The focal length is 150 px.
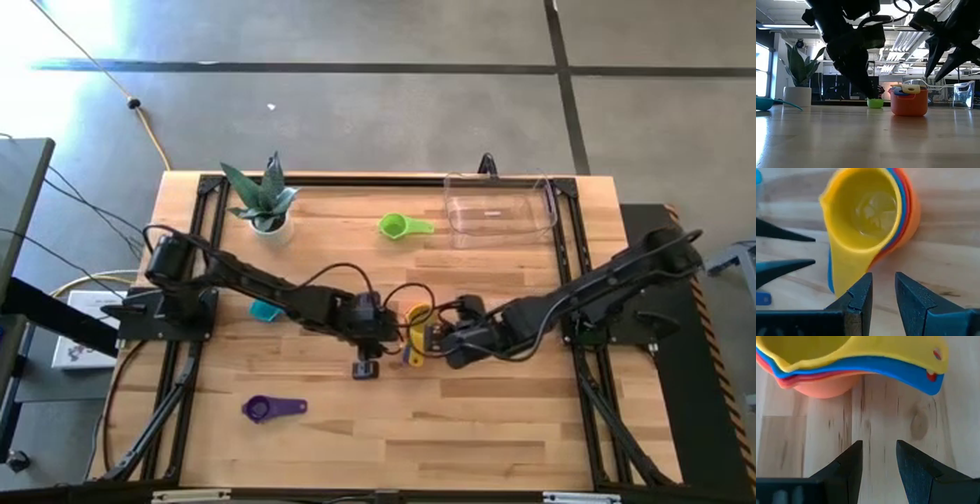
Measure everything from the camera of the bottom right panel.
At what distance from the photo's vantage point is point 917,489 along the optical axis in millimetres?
73

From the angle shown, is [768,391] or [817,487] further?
[768,391]

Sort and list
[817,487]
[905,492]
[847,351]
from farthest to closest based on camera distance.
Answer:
[905,492], [847,351], [817,487]

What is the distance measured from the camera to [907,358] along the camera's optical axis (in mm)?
95

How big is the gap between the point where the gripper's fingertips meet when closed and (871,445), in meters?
0.035

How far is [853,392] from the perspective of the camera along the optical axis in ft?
0.503

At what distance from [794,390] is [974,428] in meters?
0.184

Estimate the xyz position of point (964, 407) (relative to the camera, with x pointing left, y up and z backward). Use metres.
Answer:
(-0.099, 0.013, -0.153)

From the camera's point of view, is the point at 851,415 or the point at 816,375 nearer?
the point at 816,375

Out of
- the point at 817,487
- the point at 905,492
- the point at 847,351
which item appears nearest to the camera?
the point at 817,487

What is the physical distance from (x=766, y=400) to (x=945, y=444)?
0.182 meters

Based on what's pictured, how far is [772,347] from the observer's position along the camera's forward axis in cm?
9.4

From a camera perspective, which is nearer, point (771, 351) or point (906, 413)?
point (771, 351)

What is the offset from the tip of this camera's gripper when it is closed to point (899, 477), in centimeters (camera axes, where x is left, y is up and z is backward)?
(-1.9, -3.3, -3.0)

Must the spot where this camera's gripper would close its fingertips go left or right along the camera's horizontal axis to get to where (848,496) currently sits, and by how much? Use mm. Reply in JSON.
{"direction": "left", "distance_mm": 17}

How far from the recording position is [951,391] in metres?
0.156

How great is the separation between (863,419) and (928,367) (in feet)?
0.242

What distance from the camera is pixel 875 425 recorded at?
148 mm

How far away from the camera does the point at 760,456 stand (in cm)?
14.0

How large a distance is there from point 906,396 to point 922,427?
3.5 cm

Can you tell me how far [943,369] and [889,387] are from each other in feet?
0.195

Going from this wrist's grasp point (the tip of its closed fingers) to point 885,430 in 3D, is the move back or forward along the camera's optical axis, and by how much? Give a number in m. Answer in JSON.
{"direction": "forward", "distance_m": 0.037}

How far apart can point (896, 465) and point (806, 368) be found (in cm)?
10.9

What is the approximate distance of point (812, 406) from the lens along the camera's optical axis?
0.492 ft

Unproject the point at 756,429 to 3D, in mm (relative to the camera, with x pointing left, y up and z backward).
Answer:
(108, -9, -145)

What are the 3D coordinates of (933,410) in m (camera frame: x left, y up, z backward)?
(-0.065, 0.010, -0.152)

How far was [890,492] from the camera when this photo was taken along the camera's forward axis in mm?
137
